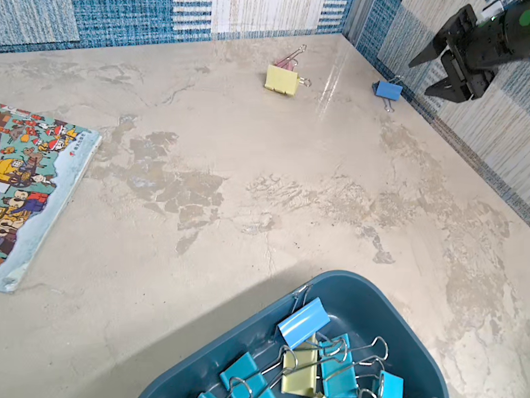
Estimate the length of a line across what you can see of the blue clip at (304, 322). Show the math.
Actual size ≈ 4.6 cm
Endpoints: (284, 338), (323, 309)
Apparent size = √((323 − 284)² + (338 − 309)²) = 49 px
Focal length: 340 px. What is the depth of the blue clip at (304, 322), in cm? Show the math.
Distance from the camera = focal length × actual size / apparent size = 340 × 4.6 / 49 = 31.9 cm
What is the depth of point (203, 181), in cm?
41.0
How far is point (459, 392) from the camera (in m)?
0.38
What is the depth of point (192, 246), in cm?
36.1
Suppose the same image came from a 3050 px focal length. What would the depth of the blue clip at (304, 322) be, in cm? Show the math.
Distance from the camera = focal length × actual size / apparent size = 3050 × 4.6 / 49 = 286.3 cm
